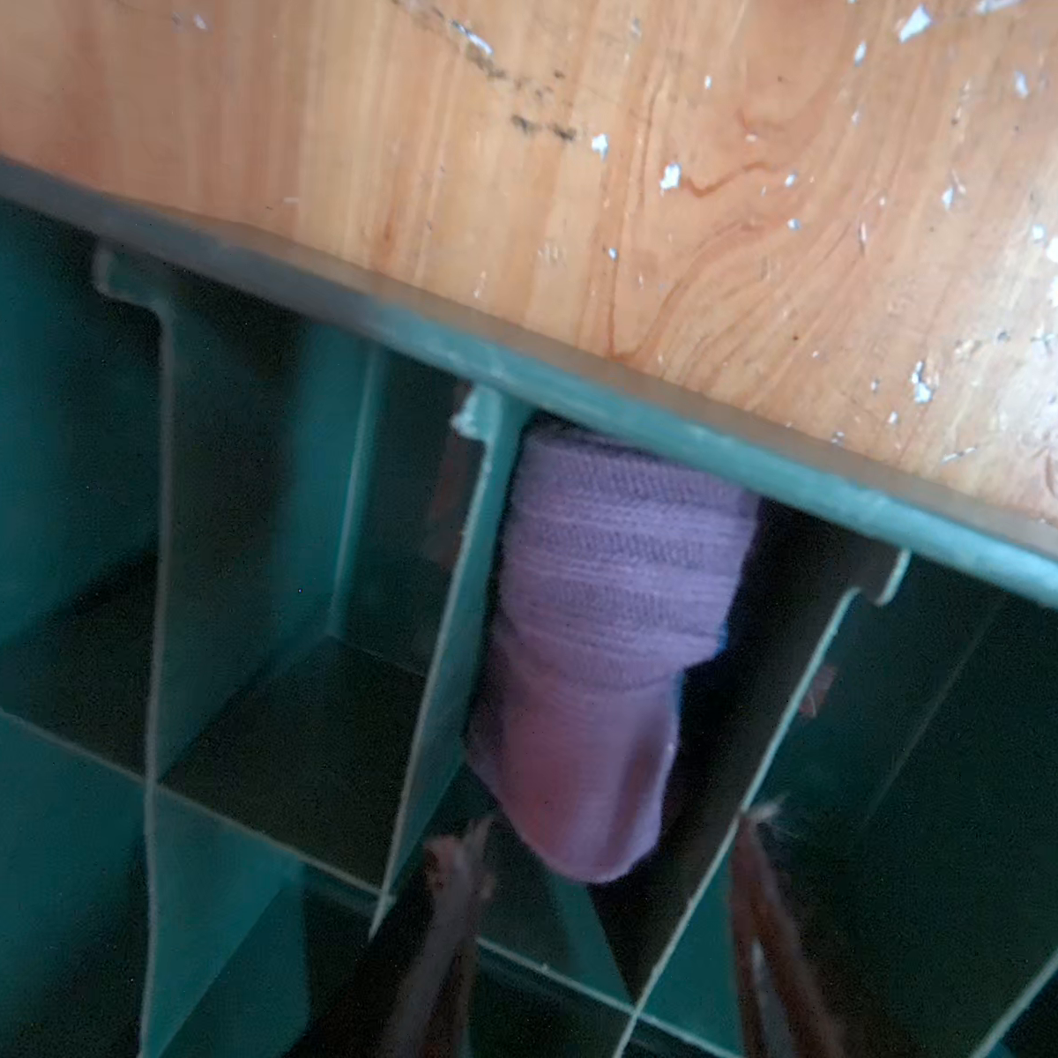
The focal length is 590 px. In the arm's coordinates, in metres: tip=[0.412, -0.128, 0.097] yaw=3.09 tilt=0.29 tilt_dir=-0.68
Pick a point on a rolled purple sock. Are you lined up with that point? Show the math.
Rolled purple sock: pixel (605, 641)
Spot straight below the gripper: (612, 761)
Offset right in the picture ≈ -0.002 m
Offset up in the picture ≈ 0.024 m
Picture right, in the arm's axes = (cos(yaw), sin(yaw)) = (cos(3.09), sin(3.09)) = (-0.999, 0.052)
Picture up, in the arm's axes = (-sin(yaw), cos(yaw)) = (-0.052, -0.999)
Move = offset right × picture right + offset up × picture up = -0.002 × (-0.999, 0.052) + 0.024 × (-0.052, -0.999) = (0.001, -0.024) m
New position = tip + move = (0.412, -0.128) + (0.001, -0.024) = (0.413, -0.152) m
Length of the move = √(0.001² + (-0.024)²) = 0.024 m
Lined up (within 0.02 m)? 0.024 ≥ 0.02, so no
